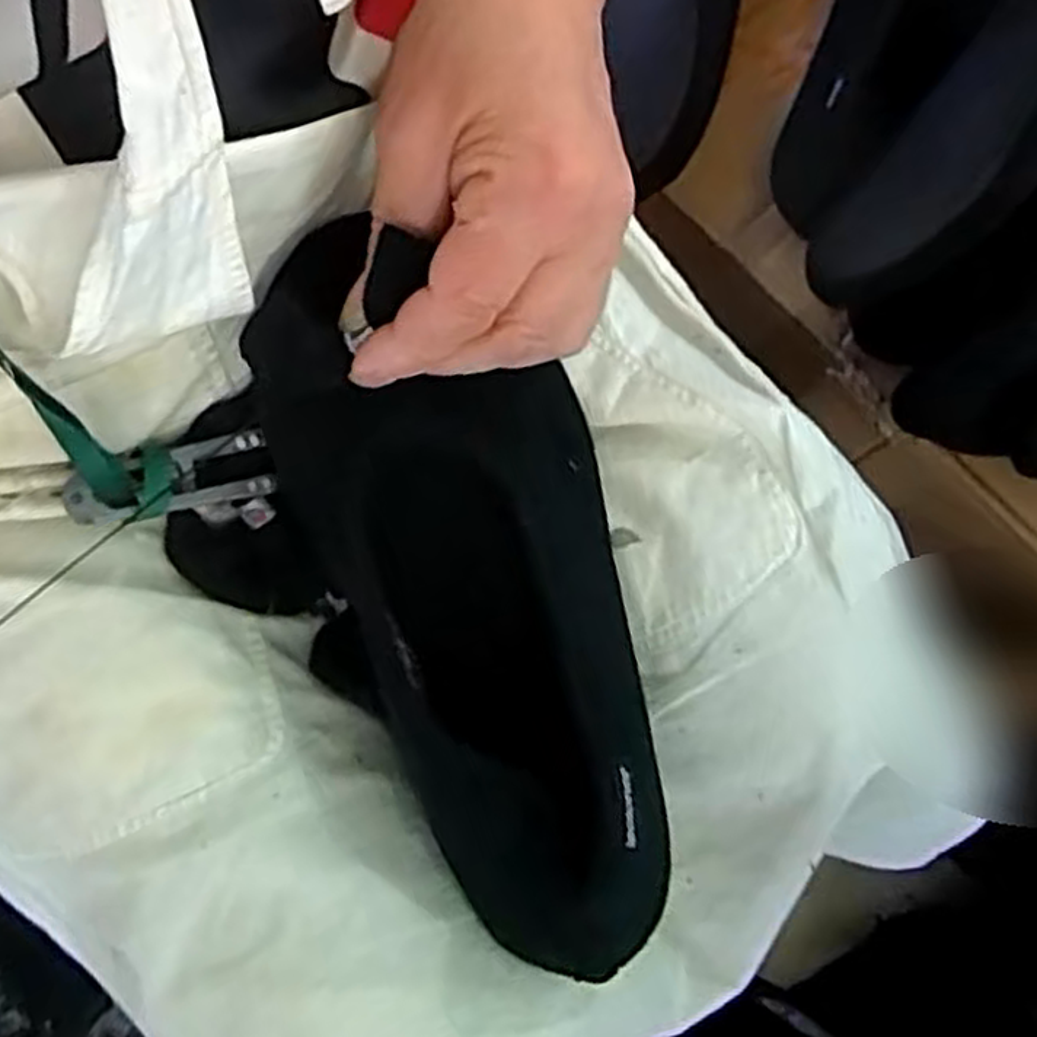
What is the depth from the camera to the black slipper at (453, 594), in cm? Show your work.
Opposite edges: (331, 218), (649, 942)
True size parallel to the image plane ≈ 24.8 cm
Size in the image = sqrt((649 - 331)^2 + (942 - 218)^2) = 791 px
Focal length ≈ 1000 px
Distance = focal length * true size / size in the image = 1000 * 24.8 / 791 = 31.4 cm
